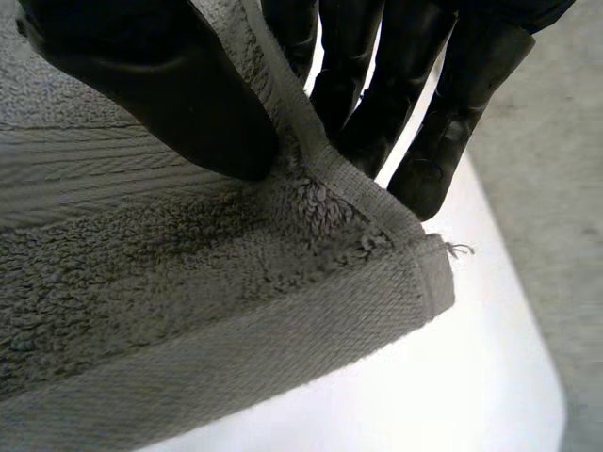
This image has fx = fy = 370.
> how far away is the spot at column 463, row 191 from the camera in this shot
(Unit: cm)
About 50.5 centimetres.
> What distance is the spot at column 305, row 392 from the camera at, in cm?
About 21.5 centimetres.
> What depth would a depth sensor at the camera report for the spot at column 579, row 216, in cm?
About 49.8 centimetres.
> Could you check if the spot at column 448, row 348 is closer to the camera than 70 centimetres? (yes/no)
Yes.
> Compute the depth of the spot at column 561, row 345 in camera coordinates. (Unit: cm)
About 54.2 centimetres.
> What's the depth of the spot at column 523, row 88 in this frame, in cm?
About 51.3 centimetres.
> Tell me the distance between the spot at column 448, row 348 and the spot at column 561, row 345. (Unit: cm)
About 32.6 centimetres.
